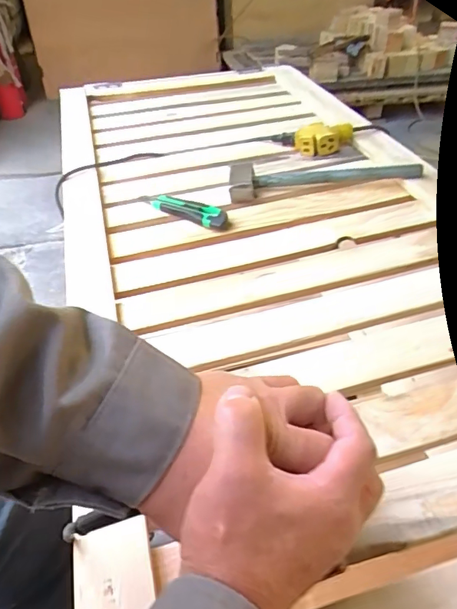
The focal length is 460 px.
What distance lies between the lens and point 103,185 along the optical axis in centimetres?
82.2

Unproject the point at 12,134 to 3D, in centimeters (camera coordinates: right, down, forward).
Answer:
(-118.9, -93.3, 252.4)

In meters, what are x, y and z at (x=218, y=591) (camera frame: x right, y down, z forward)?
(-0.004, 0.129, 0.206)

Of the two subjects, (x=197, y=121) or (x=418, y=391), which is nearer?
(x=418, y=391)

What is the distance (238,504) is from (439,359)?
363 millimetres

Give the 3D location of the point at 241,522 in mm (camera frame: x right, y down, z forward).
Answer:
(6, 103, 217)

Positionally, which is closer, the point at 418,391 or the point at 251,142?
the point at 418,391

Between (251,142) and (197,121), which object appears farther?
(197,121)

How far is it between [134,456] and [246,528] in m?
0.070

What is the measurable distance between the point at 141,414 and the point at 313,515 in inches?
4.03

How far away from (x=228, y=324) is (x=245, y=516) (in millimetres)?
367

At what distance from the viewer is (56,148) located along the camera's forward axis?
2291 millimetres

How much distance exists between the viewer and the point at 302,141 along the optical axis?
2.974ft

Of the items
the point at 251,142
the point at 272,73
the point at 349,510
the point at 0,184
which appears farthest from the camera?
the point at 0,184

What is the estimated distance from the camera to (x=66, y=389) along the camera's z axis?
0.244 metres

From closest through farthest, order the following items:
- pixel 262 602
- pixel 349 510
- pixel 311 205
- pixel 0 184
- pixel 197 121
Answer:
pixel 262 602, pixel 349 510, pixel 311 205, pixel 197 121, pixel 0 184

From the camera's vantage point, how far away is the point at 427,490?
1.297ft

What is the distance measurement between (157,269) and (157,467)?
461 mm

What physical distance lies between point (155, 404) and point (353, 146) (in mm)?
816

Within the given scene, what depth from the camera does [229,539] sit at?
0.704ft

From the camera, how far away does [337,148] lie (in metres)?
0.908

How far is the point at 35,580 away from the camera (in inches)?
18.03

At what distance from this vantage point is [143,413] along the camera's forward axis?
25.1 cm
